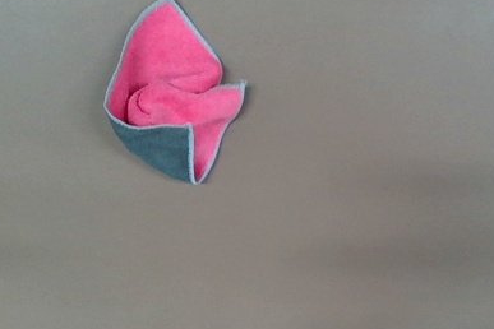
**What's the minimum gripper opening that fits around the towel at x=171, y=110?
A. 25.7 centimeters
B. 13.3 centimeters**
B

